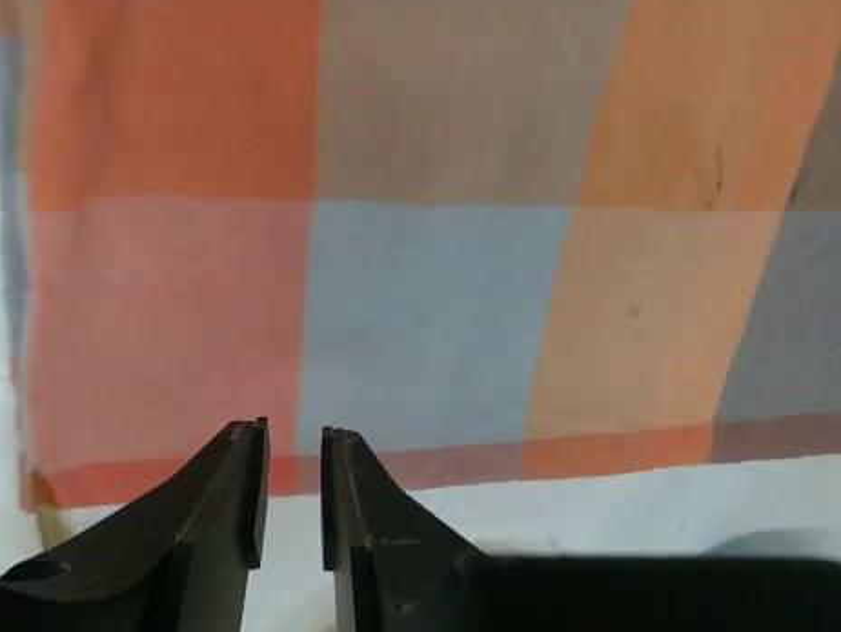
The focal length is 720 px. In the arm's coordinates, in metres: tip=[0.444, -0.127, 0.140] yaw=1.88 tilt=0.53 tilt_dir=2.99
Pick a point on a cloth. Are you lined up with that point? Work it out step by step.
Cloth: at (526, 197)
Spot straight below the gripper: (220, 280)
Offset right in the image ≈ 0.114 m
Offset up in the image ≈ 0.025 m
Image right, in the arm's axes = (cos(yaw), sin(yaw)) = (cos(1.88), sin(1.88)) = (-0.304, 0.953)
Image up, in the arm's axes = (-sin(yaw), cos(yaw)) = (-0.953, -0.304)
Move = offset right × image right + offset up × image up = 0.114 × (-0.304, 0.953) + 0.025 × (-0.953, -0.304) = (-0.058, 0.101) m
New position = tip + move = (0.444, -0.127) + (-0.058, 0.101) = (0.386, -0.026) m
Distance to move = √((-0.058)² + 0.101²) = 0.116 m
Lined up (within 0.02 m)? 0.116 ≥ 0.02, so no
